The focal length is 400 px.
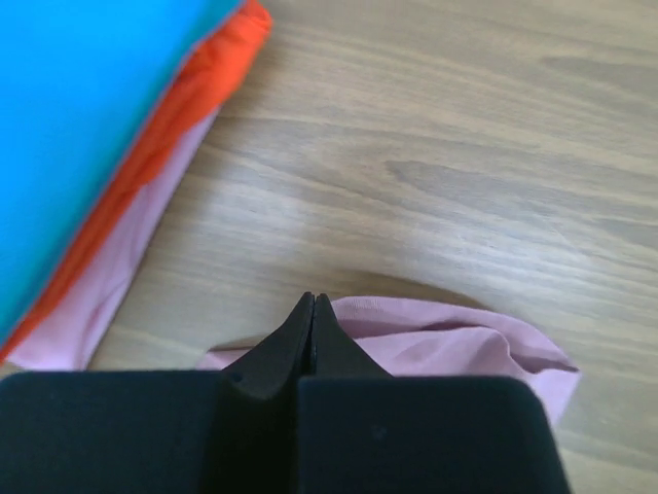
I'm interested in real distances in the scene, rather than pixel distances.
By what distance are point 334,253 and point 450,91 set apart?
0.100 meters

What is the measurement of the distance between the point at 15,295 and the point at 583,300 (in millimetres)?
253

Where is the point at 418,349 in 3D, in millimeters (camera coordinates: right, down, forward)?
(45, 50, 206)

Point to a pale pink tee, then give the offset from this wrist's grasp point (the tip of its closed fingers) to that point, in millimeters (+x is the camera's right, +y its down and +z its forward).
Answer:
[113,278], offset (-99, -6, 44)

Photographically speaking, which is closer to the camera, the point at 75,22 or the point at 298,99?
the point at 75,22

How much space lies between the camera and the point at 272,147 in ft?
0.660

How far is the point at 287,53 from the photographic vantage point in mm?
196

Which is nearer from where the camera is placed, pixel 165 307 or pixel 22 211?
pixel 22 211

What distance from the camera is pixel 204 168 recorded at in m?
0.202

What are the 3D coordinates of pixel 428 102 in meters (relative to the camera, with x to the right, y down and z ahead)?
(0.048, -0.074, 0.199)

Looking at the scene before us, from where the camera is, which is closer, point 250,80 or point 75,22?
point 75,22

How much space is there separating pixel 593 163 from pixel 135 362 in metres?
0.261

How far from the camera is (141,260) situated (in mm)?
207

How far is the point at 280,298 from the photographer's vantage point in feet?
0.689

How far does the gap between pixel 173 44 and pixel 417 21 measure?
121mm

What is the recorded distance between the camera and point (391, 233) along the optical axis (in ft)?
0.678

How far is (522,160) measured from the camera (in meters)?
0.203

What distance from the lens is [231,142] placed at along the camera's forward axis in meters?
0.201
